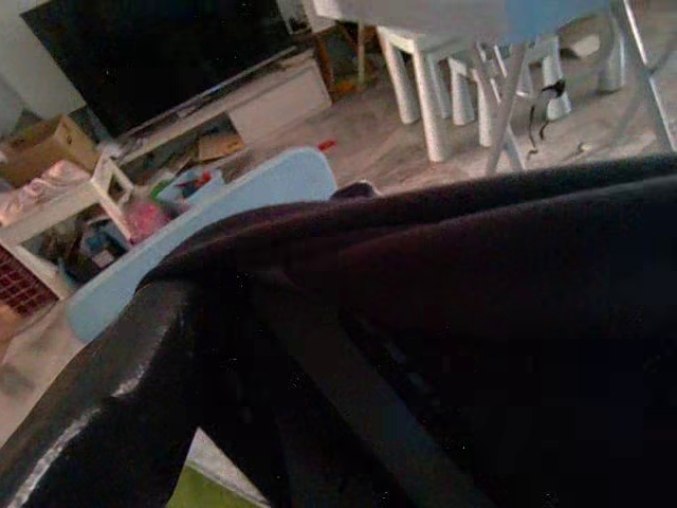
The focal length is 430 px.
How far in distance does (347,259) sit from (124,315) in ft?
0.126

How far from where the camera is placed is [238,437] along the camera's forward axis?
8.9 centimetres

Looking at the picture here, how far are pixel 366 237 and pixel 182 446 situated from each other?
4.3 centimetres

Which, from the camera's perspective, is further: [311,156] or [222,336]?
[311,156]

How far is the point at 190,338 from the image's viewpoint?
7.1 cm

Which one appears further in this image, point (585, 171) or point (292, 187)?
point (292, 187)

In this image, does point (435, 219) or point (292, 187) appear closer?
point (435, 219)

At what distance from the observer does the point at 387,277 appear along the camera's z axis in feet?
0.220

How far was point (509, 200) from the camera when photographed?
0.065 meters

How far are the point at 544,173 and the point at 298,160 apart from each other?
19.70 inches

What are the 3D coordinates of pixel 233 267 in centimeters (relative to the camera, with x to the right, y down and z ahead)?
(-1.9, 0.3, 7.8)

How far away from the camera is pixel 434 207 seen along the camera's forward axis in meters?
0.066

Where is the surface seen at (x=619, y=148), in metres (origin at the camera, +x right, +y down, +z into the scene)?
(0.858, -0.320, 1.303)

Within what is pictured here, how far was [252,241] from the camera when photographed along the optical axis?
0.247 ft

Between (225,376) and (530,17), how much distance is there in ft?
1.353

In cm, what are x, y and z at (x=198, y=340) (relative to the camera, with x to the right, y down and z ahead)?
(-2.4, 1.5, 7.3)

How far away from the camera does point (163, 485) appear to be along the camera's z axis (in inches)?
2.51

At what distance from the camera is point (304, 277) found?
7.3 cm

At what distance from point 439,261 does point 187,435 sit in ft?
0.158

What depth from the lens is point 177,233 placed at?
50.5 cm

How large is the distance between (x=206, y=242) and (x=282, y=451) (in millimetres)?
46
